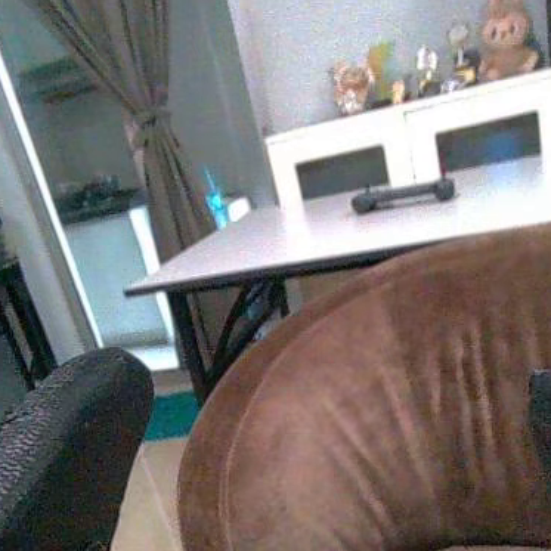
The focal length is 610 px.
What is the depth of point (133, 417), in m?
0.089
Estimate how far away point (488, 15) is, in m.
1.578
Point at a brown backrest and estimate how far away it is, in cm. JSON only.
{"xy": [361, 443], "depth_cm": 72.9}
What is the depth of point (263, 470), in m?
0.674
